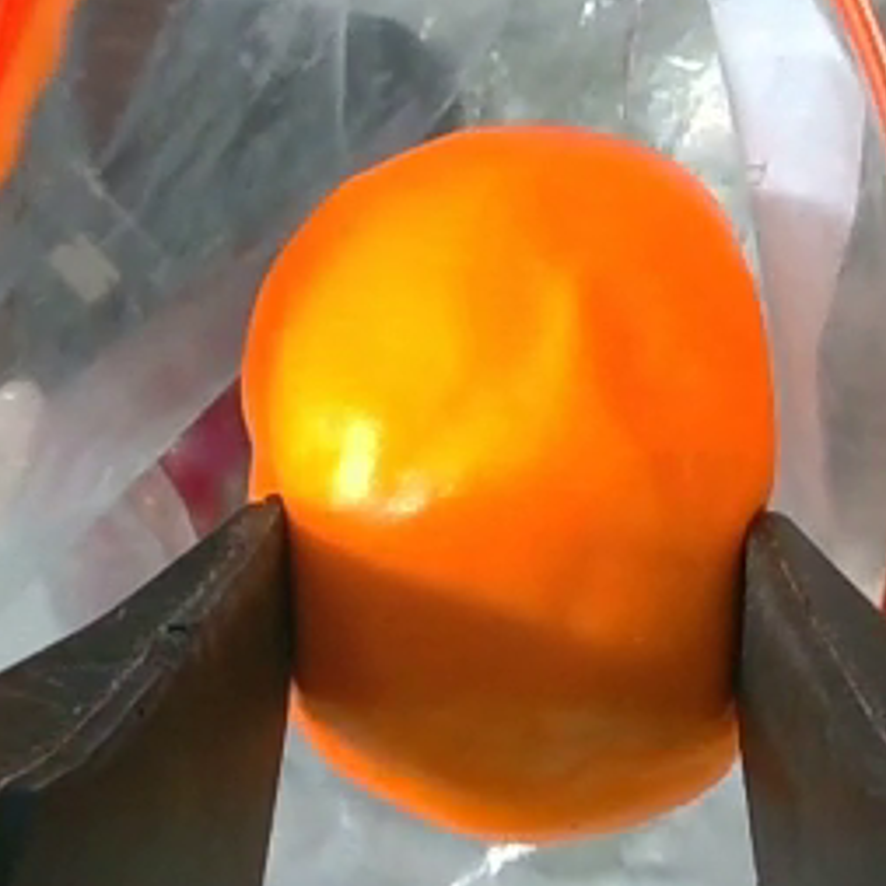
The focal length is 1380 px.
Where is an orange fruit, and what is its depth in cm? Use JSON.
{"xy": [509, 358], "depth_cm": 13.3}
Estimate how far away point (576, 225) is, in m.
0.140
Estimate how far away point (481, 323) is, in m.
0.134
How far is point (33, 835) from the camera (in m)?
0.071
